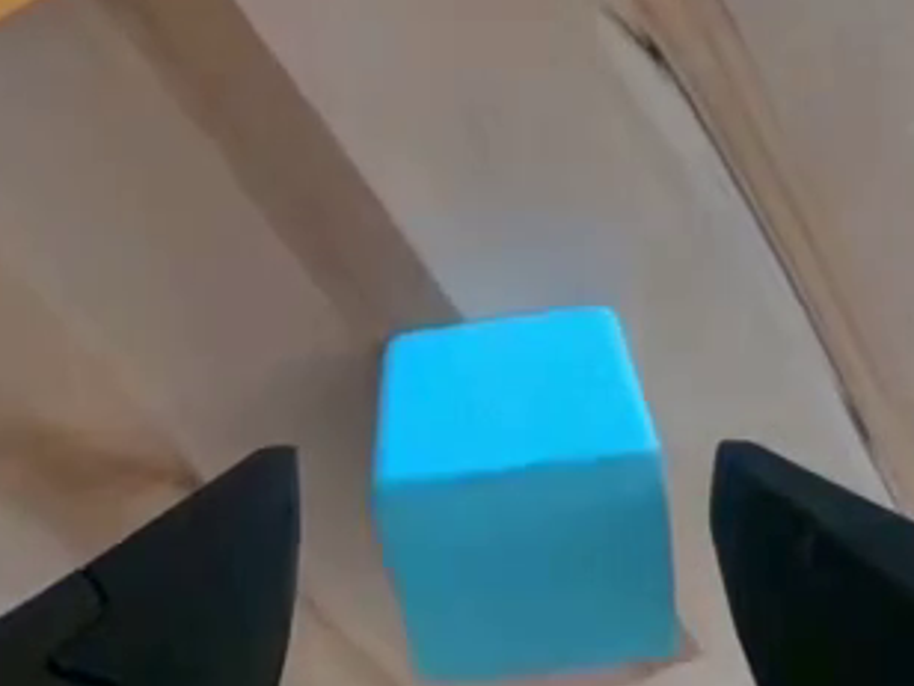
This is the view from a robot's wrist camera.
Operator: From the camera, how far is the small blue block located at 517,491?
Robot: 96 millimetres.
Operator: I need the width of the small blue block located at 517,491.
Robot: 29 millimetres.
